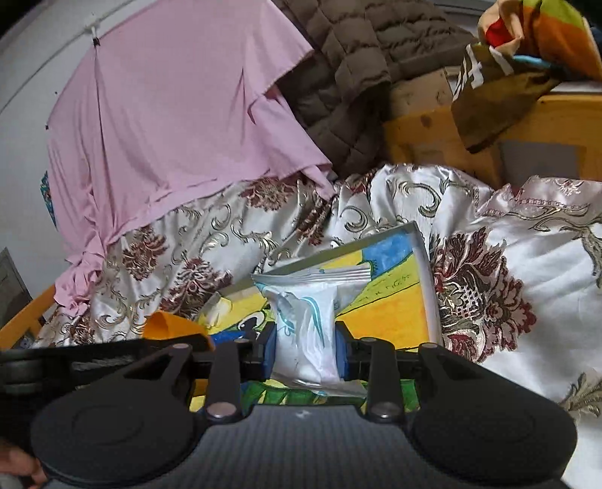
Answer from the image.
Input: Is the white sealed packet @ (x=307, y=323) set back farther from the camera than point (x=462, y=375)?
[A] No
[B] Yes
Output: B
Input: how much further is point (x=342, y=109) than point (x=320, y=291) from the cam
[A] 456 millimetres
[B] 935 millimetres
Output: A
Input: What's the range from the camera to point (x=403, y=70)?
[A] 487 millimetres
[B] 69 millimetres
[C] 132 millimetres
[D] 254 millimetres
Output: A
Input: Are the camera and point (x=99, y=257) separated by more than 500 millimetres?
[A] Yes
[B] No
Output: A
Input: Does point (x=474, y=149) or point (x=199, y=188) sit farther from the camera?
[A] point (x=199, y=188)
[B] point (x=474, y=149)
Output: A
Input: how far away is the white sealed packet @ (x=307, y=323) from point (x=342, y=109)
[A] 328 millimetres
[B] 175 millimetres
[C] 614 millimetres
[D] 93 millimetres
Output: C
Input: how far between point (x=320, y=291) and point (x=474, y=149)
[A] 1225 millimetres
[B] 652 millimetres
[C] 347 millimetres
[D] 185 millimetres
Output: C
